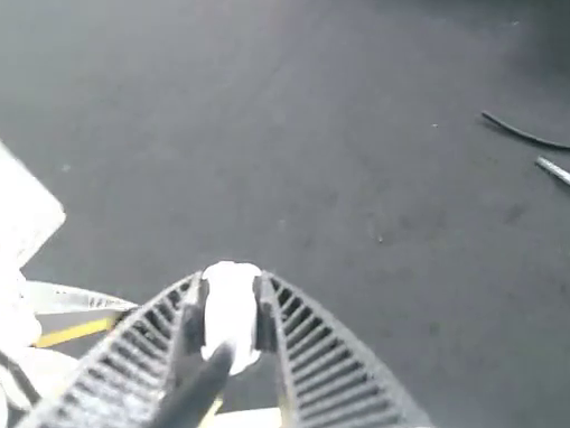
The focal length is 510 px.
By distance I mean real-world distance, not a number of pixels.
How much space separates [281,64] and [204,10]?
0.11 m

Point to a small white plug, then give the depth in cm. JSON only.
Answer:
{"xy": [230, 303], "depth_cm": 12.0}

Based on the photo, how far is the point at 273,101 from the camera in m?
0.36

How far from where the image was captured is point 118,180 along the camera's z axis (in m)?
0.35

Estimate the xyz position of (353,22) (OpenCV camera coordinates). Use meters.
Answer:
(0.051, -0.143, 0.388)

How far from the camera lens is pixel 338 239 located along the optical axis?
286 mm

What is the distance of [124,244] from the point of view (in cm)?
31.5

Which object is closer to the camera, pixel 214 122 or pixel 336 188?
pixel 336 188

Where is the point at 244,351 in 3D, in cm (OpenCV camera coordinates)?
(-0.9, 3.2, 11.7)

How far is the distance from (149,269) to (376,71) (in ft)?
0.66

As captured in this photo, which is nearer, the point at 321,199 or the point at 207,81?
the point at 321,199

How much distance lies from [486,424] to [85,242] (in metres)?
0.25

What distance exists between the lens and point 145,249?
0.31 metres

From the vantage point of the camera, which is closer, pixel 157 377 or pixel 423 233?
pixel 157 377

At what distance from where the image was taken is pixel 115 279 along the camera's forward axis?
0.30 metres

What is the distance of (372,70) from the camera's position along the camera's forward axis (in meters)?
0.35

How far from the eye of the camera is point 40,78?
43.6 centimetres

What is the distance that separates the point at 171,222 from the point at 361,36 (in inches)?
7.66
